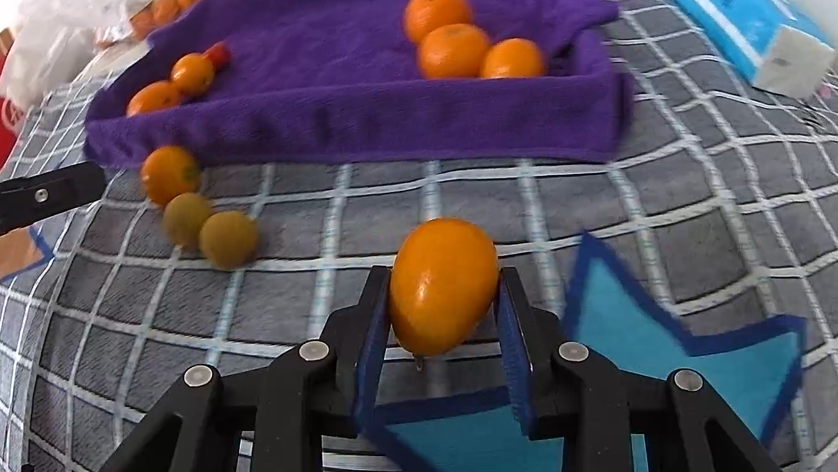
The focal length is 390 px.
the small yellow fruit at pixel (228, 238) depth estimate (millimetres):
139
the orange at pixel (444, 275) measured width (millimetres):
31
farther from viewpoint the orange at pixel (444, 275) vs the blue tissue pack at pixel (742, 33):
blue tissue pack
